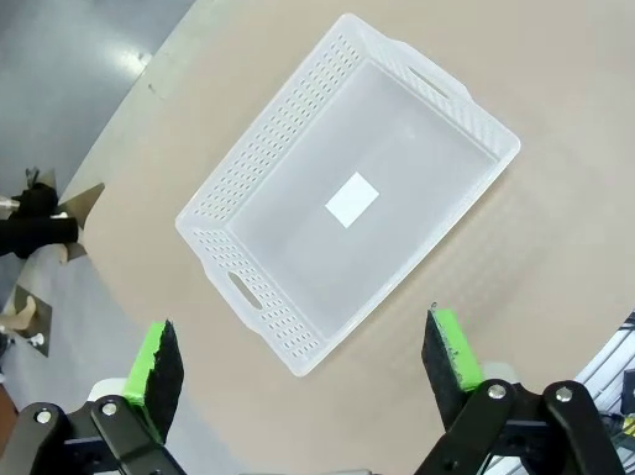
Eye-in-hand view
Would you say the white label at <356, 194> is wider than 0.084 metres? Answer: no
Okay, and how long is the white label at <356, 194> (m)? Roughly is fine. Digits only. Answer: 0.05
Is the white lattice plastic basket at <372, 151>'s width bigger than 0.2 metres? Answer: yes
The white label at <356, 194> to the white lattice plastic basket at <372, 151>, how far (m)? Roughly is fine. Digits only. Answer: 0.05
